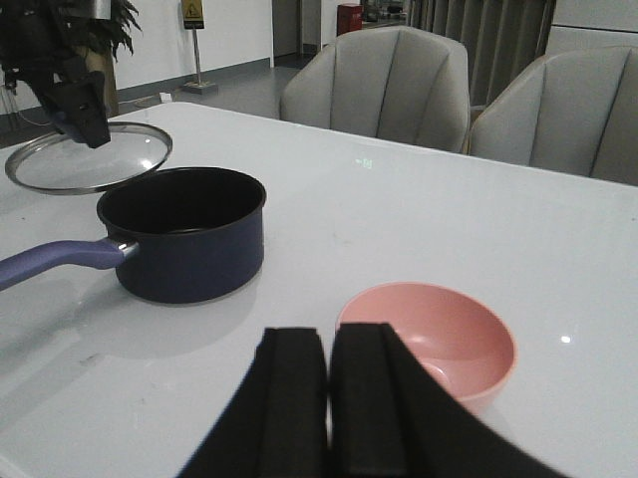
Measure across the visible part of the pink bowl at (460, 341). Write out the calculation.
Actual size ≈ 12.9 cm
Edge pixels: (371, 287), (506, 378)
Apparent size = √((506 − 371)² + (378 − 287)²) = 163 px
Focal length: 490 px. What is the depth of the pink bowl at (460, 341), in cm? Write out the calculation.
Depth = focal length × actual size ÷ apparent size = 490 × 12.9 ÷ 163 = 38.8 cm
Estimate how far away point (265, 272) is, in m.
0.547
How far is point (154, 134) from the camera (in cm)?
59.3
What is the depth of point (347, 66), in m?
1.259
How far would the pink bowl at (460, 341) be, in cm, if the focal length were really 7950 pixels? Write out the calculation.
Depth = focal length × actual size ÷ apparent size = 7950 × 12.9 ÷ 163 = 629.2 cm
